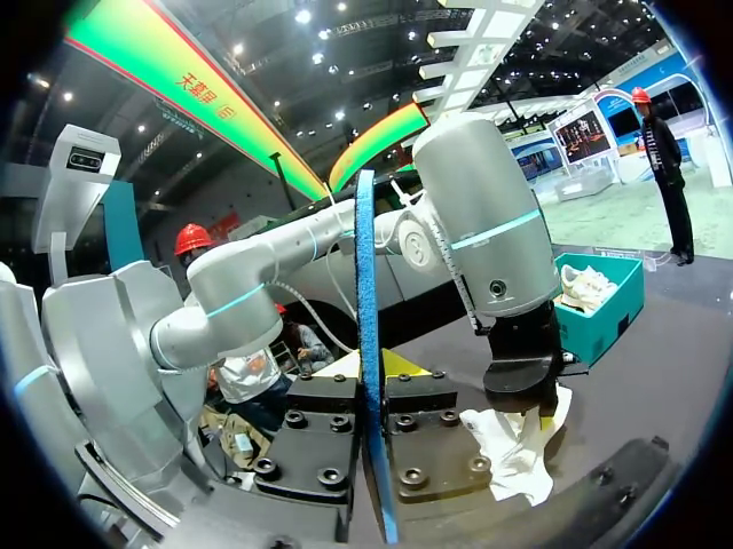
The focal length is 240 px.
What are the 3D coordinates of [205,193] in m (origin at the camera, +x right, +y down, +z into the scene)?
(-5.093, -2.137, 5.976)

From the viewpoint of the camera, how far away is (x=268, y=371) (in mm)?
1128

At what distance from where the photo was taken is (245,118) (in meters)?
4.453

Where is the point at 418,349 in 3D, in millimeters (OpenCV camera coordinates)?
(183, 336, 894)

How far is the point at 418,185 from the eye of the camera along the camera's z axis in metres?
2.768

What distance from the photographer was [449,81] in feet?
17.267

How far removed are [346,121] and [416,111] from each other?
6.649 ft

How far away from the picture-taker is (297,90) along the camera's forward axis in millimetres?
4565

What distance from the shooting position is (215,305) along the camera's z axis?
0.320 m

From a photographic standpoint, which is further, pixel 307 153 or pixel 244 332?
pixel 307 153

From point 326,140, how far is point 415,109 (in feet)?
9.041

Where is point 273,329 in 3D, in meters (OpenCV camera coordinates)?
(-0.166, 0.112, 0.375)

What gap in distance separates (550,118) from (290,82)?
8.638 meters

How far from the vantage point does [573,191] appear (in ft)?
14.301

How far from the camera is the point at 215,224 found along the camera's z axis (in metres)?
6.080

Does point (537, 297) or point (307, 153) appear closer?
point (537, 297)

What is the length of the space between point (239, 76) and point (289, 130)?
234.0 cm

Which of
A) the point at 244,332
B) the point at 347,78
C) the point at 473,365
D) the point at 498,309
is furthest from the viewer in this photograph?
the point at 347,78

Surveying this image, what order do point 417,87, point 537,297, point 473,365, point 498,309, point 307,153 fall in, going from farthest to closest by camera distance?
point 307,153, point 417,87, point 473,365, point 498,309, point 537,297

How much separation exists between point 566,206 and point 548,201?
3.564 ft

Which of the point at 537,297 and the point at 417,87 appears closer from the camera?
the point at 537,297

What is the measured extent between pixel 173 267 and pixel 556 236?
387.10 inches

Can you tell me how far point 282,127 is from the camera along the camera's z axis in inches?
218.43
